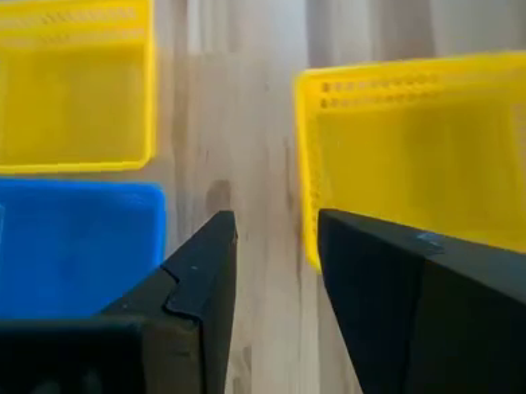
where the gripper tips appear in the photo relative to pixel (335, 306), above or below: above
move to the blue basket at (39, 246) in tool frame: 6.1 inches left / 4.7 inches down / 6.9 inches forward
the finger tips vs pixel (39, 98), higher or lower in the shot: lower
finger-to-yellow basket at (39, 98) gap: 11.1 inches
